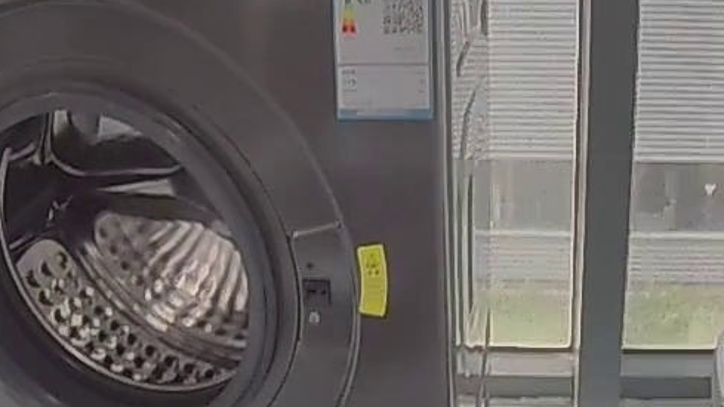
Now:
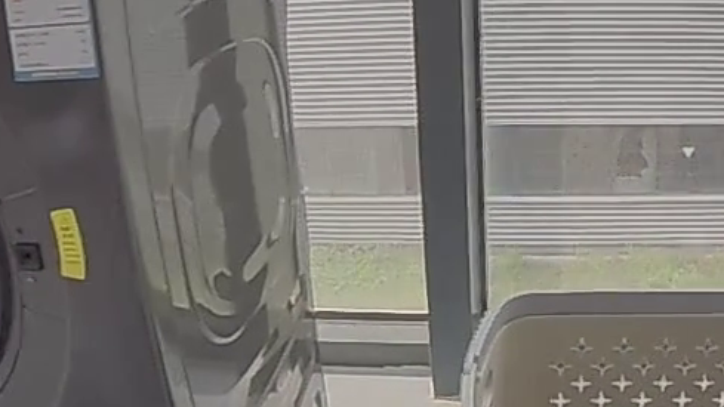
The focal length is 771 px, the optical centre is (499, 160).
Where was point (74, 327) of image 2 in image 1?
[357, 364]
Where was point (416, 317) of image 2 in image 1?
[554, 350]
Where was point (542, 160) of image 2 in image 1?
[680, 199]
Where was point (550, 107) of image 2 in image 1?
[691, 149]
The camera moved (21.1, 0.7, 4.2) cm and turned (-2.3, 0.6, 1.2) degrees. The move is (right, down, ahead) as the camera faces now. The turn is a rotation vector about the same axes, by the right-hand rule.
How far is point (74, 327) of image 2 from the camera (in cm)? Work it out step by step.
Match in image 1: (357, 364)
Lens distortion: too large to triangulate
Estimated depth ≈ 53.1 cm
